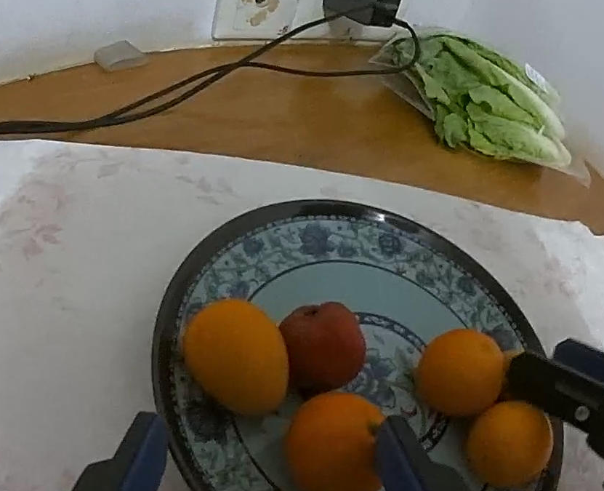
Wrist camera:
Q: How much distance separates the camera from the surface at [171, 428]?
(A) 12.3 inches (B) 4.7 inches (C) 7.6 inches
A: (B)
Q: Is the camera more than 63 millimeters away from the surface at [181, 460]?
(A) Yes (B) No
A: (A)
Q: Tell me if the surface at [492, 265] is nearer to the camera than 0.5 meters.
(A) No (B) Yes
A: (B)
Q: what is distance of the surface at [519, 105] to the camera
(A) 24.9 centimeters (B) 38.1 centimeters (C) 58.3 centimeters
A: (B)
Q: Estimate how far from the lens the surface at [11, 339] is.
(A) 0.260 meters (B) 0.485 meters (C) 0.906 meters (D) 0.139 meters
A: (D)
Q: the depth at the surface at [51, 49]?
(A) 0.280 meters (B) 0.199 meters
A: (A)
